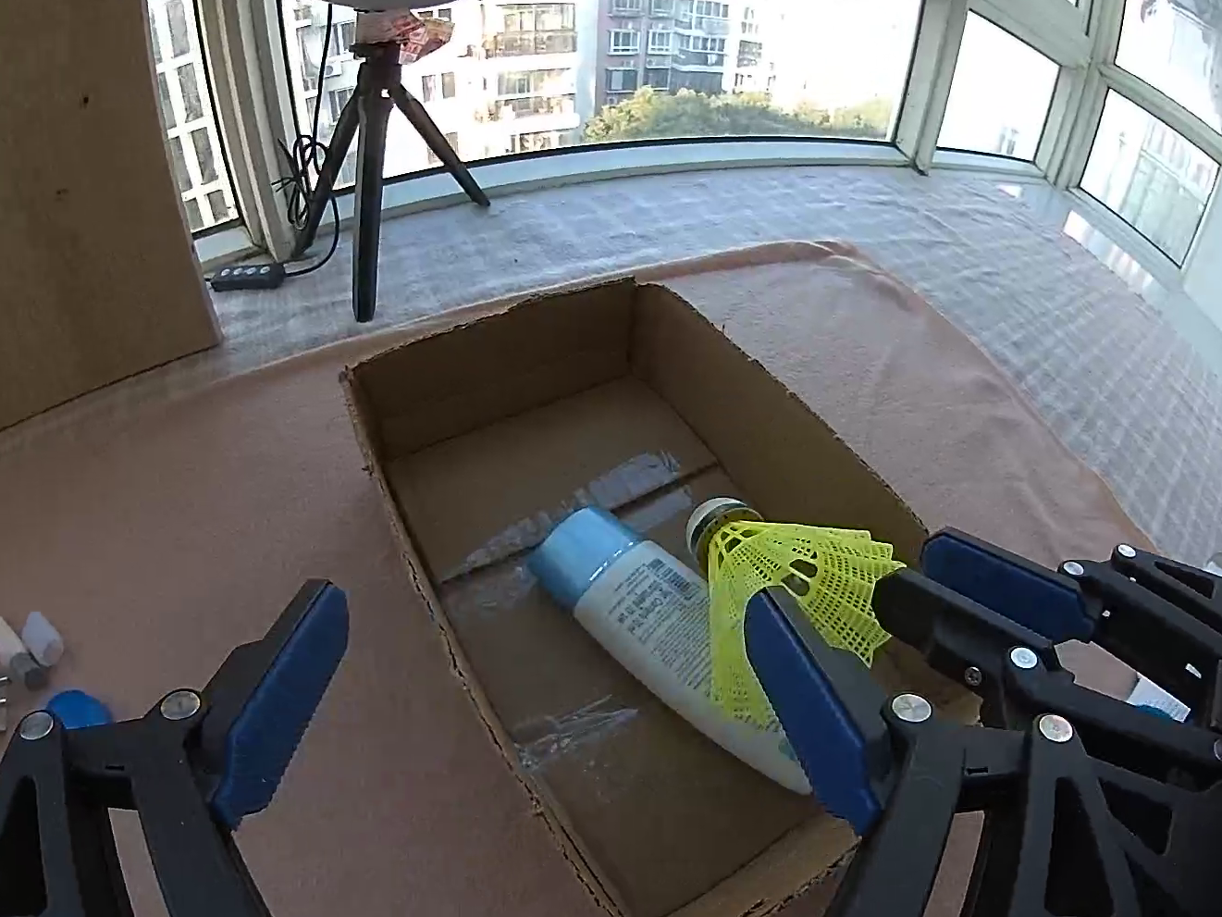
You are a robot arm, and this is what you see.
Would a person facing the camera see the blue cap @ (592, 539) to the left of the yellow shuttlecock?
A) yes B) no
B)
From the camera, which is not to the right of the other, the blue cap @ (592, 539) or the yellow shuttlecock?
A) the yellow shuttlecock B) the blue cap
B)
